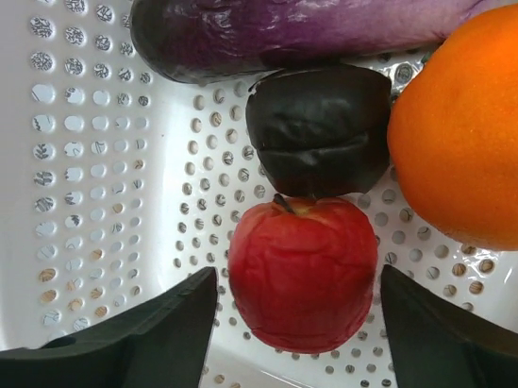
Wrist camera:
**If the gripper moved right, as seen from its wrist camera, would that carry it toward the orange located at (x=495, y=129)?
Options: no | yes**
yes

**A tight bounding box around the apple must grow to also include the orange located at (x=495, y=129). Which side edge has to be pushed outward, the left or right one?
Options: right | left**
right

